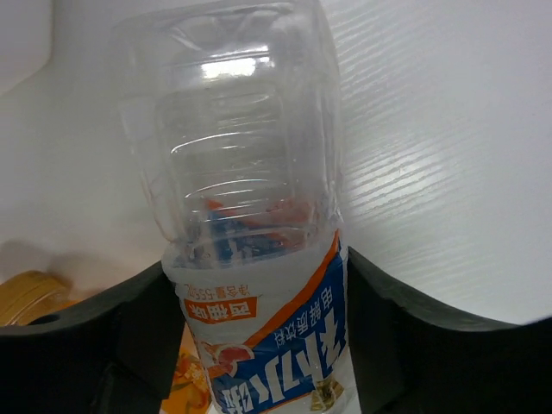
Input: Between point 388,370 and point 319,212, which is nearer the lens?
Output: point 388,370
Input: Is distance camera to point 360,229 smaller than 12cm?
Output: No
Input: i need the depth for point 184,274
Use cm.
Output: 10.9
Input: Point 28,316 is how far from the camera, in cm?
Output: 16.3
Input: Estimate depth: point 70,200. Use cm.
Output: 16.9
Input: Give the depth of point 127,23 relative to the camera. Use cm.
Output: 13.6
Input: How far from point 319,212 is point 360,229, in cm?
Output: 2.7
